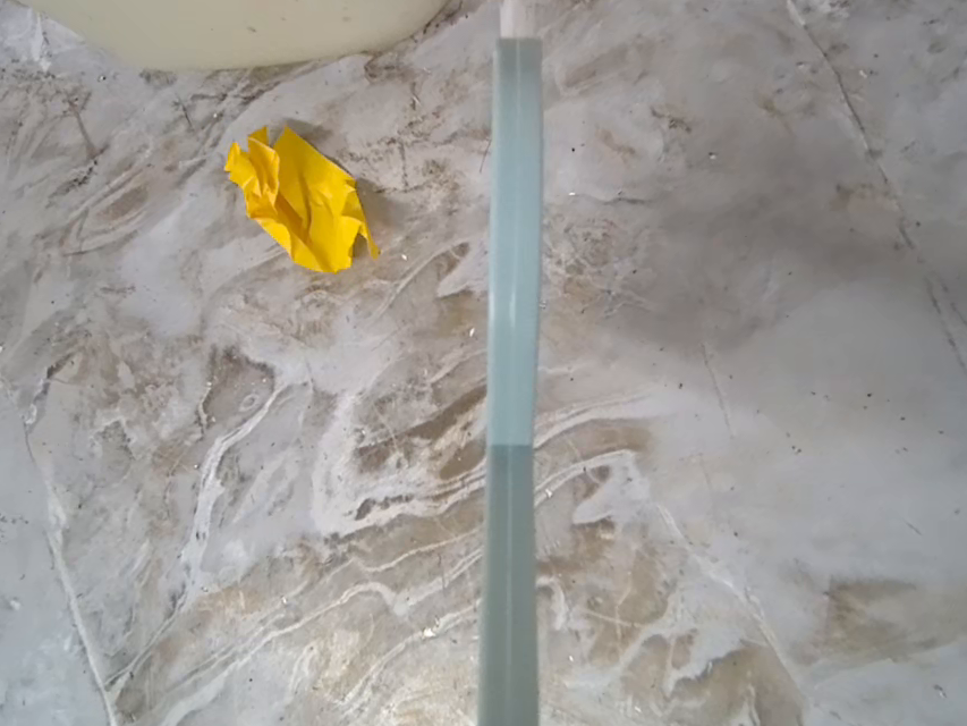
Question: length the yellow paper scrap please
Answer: 6.1 centimetres

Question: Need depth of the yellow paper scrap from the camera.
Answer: 30.9 centimetres

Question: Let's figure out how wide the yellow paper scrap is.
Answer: 3.8 centimetres

